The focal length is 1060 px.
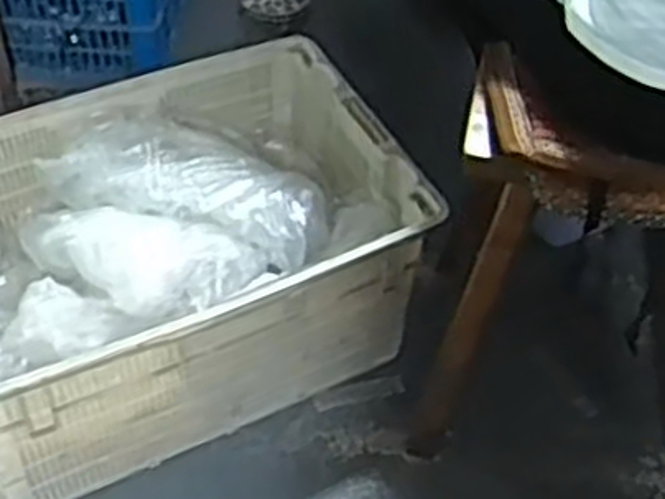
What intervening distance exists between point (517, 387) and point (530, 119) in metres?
0.514

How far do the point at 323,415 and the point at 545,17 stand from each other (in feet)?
2.163

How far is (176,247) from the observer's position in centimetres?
134.8

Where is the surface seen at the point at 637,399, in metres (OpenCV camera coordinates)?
(0.452, 0.222, 1.540)

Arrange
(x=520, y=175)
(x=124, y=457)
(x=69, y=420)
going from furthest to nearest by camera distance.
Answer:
(x=124, y=457), (x=69, y=420), (x=520, y=175)

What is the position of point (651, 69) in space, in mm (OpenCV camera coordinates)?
(315, -178, 1024)

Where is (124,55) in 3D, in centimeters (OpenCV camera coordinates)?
(-37.6, -35.3, 196.0)

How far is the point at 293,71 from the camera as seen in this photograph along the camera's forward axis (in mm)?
1595

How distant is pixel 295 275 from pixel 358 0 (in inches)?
38.75

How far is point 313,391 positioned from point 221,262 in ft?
0.900

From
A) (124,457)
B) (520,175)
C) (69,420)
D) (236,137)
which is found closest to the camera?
(520,175)

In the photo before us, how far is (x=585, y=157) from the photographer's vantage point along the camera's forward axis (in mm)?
1104

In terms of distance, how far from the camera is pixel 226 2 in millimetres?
2130

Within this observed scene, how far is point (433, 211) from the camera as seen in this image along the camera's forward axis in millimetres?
1390

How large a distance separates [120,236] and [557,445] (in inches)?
26.48

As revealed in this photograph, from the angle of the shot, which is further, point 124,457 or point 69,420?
point 124,457

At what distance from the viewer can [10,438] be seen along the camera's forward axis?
1258mm

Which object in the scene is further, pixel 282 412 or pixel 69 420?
pixel 282 412

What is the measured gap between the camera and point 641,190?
111.5cm

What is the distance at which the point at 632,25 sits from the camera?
1.011 m

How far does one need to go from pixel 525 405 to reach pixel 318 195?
0.430m

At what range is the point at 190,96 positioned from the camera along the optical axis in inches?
63.81

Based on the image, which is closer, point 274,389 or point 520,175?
point 520,175
